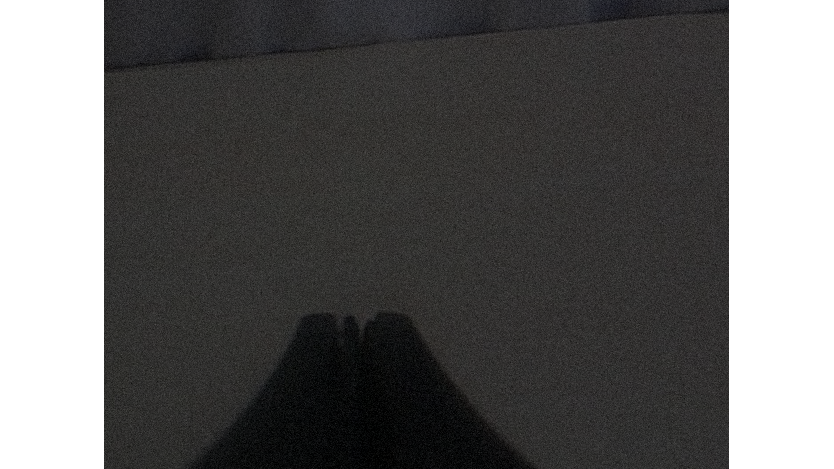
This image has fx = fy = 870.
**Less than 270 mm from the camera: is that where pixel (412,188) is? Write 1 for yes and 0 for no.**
0

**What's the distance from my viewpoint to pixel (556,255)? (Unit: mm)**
446 mm

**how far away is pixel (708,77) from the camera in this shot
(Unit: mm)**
601 mm

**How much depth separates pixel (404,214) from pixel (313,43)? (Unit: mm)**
189 mm

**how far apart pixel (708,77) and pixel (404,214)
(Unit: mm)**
255 mm

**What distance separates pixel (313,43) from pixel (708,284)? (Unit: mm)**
374 mm

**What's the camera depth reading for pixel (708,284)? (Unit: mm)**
422 mm

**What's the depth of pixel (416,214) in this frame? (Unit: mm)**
483 mm

